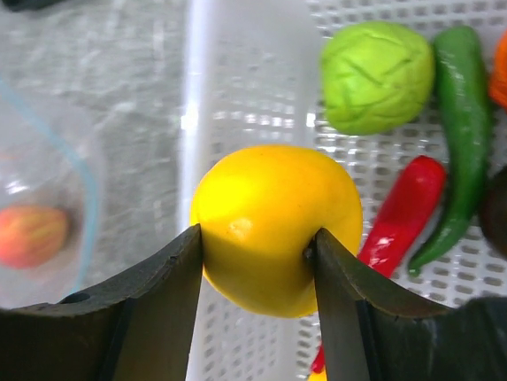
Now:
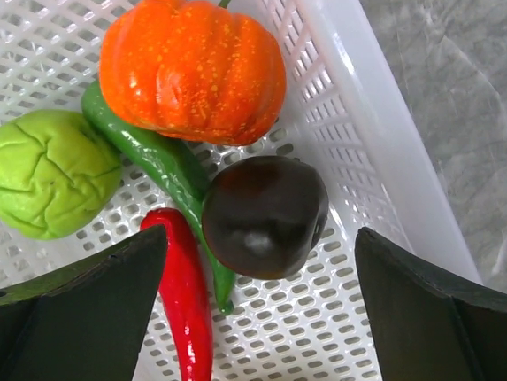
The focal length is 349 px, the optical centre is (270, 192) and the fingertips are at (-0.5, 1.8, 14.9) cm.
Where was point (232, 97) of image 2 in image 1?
out of view
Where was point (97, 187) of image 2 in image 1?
[411, 111]
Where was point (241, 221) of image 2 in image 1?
out of view
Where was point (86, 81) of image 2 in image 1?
[443, 22]
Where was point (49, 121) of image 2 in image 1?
[420, 38]
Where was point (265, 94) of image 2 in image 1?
out of view
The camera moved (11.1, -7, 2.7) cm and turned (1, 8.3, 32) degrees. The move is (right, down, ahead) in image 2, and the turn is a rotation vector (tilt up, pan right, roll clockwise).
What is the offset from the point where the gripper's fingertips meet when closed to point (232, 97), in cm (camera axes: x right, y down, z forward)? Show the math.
Same point in image 1: out of view, so can't triangulate
Depth by eye ≈ 13.3 cm
Right of the camera = (x − centre x) × depth / focal length = (232 − 270) × 13.3 / 349 = -1.4 cm
Down from the camera = (y − centre y) × depth / focal length = (97 − 192) × 13.3 / 349 = -3.6 cm
Offset = (right, down, depth) − fingertips = (-1.4, -3.6, 13.3) − (-0.5, 1.8, 14.9) = (-0.9, -5.4, -1.6) cm
Between the fingers? no
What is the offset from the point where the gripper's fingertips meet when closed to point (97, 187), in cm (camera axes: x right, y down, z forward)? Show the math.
Same point in image 1: (411, 111)
Lens distortion: small
With the camera's turn undone = (411, 111) rotated by (-1, -8.3, -32) degrees = (298, 73)
Disparity in x = 298 − 97 = 201 px
Pixels from centre = 298 − 270 = 28 px
Depth = (focal length × move right − pixels from centre × move ahead) / disparity = (349 × 11.1 − 28 × 2.7) / 201 = (3873.9 − 75.6) / 201 = 3798.3 / 201 = 18.9 cm
Right of the camera = (x − centre x) × depth / focal length = (97 − 270) × 18.9 / 349 = -9.4 cm
Down from the camera = (y − centre y) × depth / focal length = (187 − 192) × 18.9 / 349 = -0.3 cm
Offset = (right, down, depth) − fingertips = (-9.4, -0.3, 18.9) − (-0.5, 1.8, 14.9) = (-8.9, -2.1, 4.0) cm
Between the fingers? no
